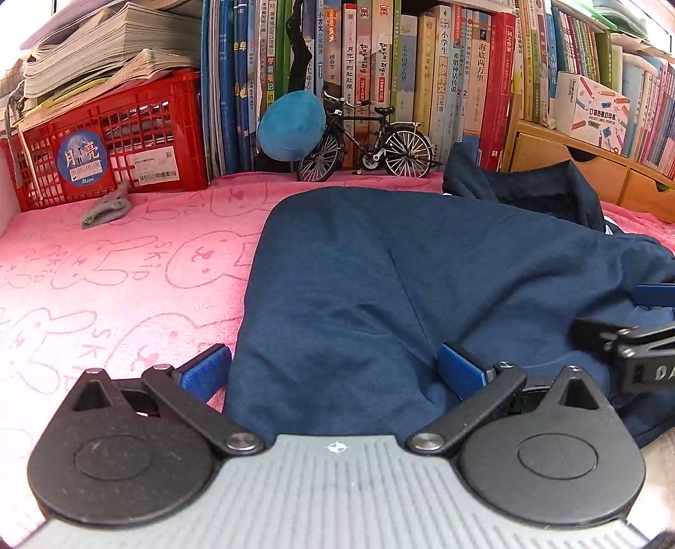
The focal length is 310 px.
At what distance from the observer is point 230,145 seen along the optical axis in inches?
12.44

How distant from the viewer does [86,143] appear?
0.904 feet

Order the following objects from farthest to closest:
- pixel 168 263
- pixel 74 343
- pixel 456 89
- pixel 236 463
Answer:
pixel 456 89 > pixel 168 263 > pixel 74 343 > pixel 236 463

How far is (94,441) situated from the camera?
0.149 feet

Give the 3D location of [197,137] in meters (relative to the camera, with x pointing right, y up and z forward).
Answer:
(-0.150, 0.145, 0.295)

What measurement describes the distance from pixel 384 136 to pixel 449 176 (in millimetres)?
109

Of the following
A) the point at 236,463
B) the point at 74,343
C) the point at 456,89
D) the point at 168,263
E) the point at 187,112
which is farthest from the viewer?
the point at 456,89

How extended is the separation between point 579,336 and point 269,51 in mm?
361

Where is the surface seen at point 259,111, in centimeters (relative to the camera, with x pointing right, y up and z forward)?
(-8.2, 17.1, 29.7)

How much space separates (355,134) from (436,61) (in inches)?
5.48

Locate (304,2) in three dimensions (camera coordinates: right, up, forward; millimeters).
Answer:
(-34, 283, 239)

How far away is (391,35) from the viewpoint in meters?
0.278

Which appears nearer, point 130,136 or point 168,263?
point 168,263

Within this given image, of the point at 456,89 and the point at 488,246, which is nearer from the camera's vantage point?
the point at 488,246

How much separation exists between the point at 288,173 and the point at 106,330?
0.804 feet

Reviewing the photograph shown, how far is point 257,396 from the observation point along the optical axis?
0.103 metres

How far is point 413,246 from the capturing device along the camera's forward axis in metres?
0.196

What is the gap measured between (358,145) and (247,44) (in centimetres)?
16.8

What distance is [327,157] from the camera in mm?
320

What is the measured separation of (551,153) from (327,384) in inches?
15.53

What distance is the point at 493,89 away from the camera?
0.298 m

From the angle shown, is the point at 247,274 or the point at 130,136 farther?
the point at 130,136

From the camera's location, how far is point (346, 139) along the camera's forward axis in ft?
1.110
